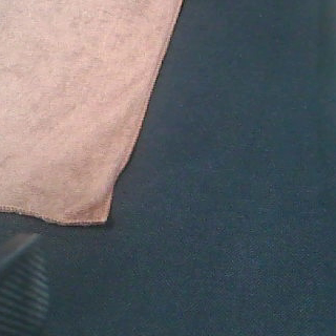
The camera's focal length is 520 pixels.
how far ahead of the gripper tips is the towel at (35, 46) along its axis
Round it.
about 40 centimetres

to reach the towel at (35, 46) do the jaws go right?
no

